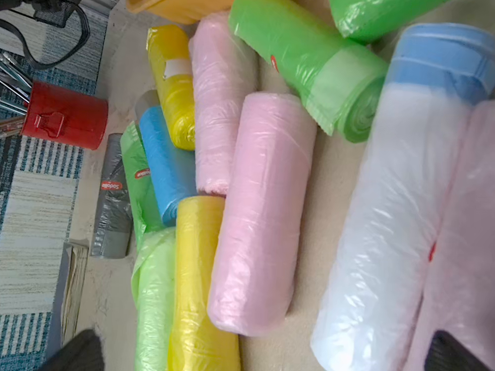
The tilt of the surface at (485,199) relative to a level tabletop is 13 degrees.
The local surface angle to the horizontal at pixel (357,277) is 3 degrees.
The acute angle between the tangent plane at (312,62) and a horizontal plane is 6 degrees.
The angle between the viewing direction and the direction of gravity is 51 degrees.
